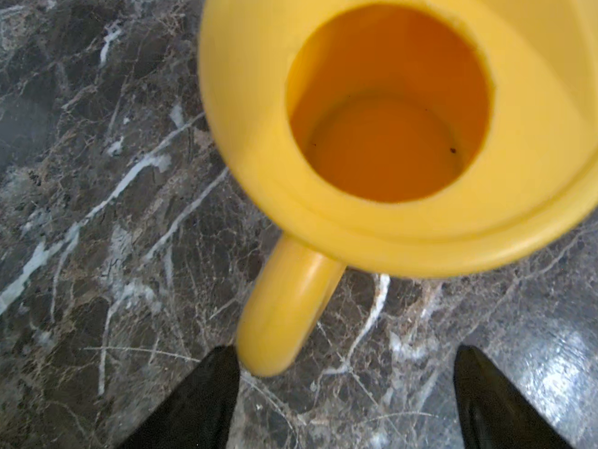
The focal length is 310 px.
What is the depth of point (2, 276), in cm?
18.0
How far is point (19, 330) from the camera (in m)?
0.17
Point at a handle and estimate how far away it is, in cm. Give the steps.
Location: (298, 279)
Opposite edges: (251, 293), (313, 327)
Size in the image = √((313 − 251)² + (327 − 293)²) = 71 px
Actual size ≈ 1.6 cm
Distance = focal length × actual size / size in the image = 310 × 1.6 / 71 = 7.0 cm
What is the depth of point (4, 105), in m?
0.20
